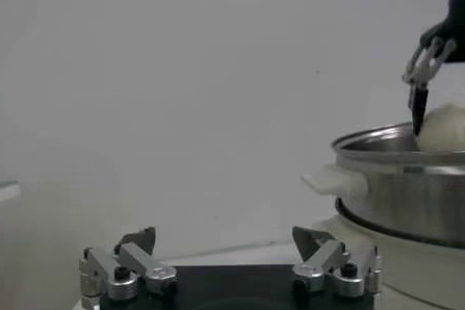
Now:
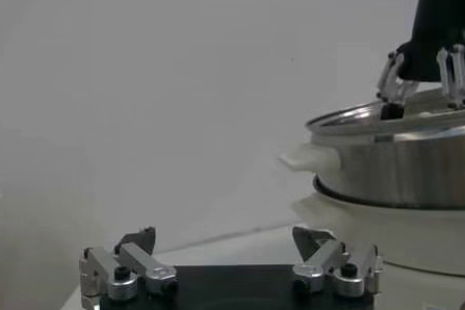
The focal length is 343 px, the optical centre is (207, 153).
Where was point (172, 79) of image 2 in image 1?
[194, 86]
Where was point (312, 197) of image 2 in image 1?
[334, 219]
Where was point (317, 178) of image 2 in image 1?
[340, 200]
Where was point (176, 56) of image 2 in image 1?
[200, 64]
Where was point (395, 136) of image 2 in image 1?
[427, 169]
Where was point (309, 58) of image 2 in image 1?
[334, 73]
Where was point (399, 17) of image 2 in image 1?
hidden
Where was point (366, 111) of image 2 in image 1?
[396, 132]
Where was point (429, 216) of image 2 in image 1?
[458, 254]
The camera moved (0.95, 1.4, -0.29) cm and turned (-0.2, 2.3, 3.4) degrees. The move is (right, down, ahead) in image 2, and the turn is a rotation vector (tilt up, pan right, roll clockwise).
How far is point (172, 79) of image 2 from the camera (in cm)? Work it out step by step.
Match in image 1: (194, 86)
Lens distortion: small
Without the rotation = (194, 86) rotated by (0.2, -2.3, -3.4) degrees = (176, 86)
Shift in y = 86 - 79 = 7 px, too small to triangulate
Depth ≈ 65.5 cm
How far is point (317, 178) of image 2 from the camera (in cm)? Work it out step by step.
Match in image 1: (340, 200)
Lens distortion: small
Without the rotation = (340, 200) rotated by (0.2, -2.3, -3.4) degrees = (327, 191)
Shift in y = 191 - 178 = 13 px
Pixels from centre = 191 - 153 = 38 px
Depth = (focal length · move down - pixels from centre · move ahead) / shift = (343 · 1.4 - 38 · (-0.29)) / 13 = (480.2 - (-11.02)) / 13 = 491.22 / 13 = 37.8 cm
